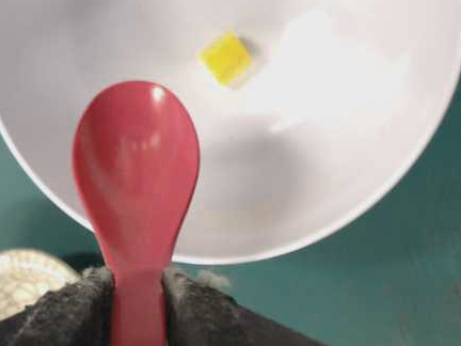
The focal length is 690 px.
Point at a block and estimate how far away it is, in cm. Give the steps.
Position in the image: (225, 57)
Edges: (211, 72), (244, 44)
Apparent span = √((244 - 211)² + (72 - 44)²) = 43 px
Physical span ≈ 1.6 cm
Distance = focal length × physical span / apparent span = 690 × 1.6 / 43 = 25.7 cm
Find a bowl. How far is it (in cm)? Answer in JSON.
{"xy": [344, 147], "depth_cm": 25.3}
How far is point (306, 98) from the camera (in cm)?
27.0
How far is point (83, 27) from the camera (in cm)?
25.7
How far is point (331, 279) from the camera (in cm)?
29.0
